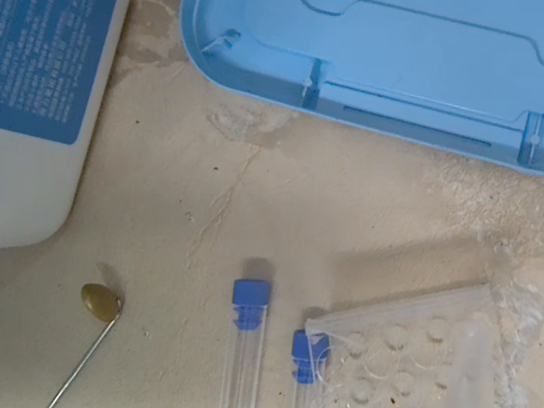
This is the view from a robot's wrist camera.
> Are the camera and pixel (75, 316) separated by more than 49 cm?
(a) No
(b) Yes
a
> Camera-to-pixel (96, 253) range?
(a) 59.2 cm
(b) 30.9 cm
b
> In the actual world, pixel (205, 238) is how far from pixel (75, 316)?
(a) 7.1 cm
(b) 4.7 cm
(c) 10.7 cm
a
